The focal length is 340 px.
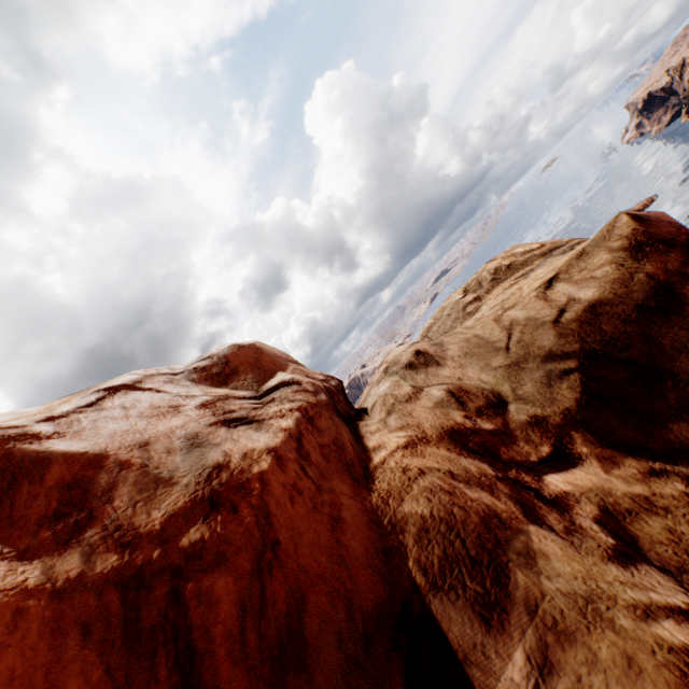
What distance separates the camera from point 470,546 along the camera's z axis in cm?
339

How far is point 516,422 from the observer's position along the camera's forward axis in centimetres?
568

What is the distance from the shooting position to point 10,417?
4383 mm

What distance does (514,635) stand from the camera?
2824 mm

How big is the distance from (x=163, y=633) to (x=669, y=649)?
358cm

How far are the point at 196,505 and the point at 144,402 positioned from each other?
2.64 metres

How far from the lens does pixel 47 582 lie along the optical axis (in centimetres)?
251

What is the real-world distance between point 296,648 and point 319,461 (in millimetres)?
2005

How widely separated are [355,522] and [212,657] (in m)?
1.87

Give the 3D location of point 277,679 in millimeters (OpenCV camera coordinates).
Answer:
(-531, 2647, 2719)

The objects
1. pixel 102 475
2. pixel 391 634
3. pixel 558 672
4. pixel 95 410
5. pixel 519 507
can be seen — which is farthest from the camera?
pixel 95 410

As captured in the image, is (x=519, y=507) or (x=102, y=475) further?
(x=519, y=507)

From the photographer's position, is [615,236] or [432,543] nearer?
[432,543]

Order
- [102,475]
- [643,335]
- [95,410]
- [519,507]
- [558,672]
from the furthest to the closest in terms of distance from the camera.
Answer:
[643,335]
[95,410]
[519,507]
[102,475]
[558,672]

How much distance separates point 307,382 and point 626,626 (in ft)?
17.2

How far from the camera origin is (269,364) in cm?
784

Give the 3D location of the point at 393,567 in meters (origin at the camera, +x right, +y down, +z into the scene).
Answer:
(0.52, 2.39, 3.68)

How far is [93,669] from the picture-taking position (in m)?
2.27

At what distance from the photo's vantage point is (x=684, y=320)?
16.3ft

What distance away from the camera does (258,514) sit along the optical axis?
10.7ft

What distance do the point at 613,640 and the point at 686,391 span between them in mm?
3733

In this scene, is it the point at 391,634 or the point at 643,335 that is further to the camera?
the point at 643,335

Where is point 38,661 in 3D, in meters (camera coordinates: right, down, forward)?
(-1.91, 1.98, 2.15)
